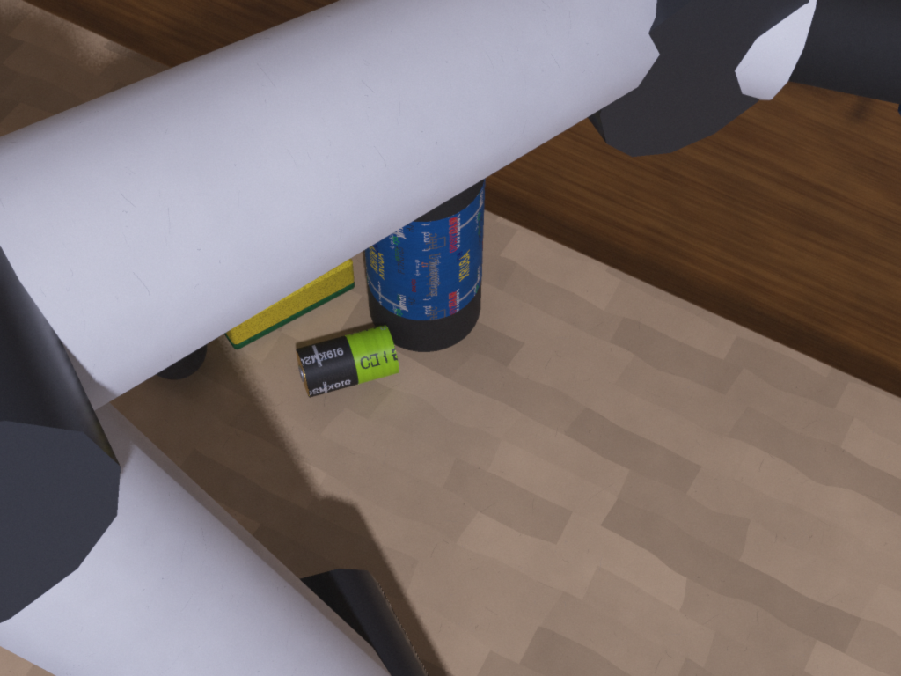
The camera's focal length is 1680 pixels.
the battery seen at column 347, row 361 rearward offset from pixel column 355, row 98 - 54 cm
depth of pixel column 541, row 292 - 115 cm
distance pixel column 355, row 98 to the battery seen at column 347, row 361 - 55 cm
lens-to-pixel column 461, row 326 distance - 111 cm
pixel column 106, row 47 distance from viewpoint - 126 cm
